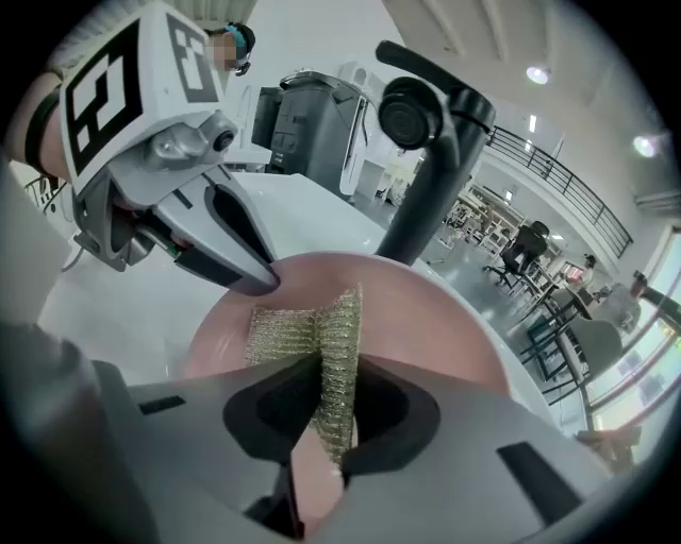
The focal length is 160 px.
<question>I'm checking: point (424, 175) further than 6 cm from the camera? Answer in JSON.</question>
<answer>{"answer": true}</answer>
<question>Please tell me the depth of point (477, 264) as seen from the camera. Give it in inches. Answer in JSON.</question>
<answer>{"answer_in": 85.5}</answer>
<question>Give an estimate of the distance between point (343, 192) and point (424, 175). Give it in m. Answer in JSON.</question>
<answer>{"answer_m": 1.263}</answer>
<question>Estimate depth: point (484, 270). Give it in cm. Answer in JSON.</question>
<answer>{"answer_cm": 210.7}</answer>
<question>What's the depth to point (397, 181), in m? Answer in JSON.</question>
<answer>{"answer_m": 2.784}</answer>
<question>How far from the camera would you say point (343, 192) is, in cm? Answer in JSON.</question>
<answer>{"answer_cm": 122.2}</answer>
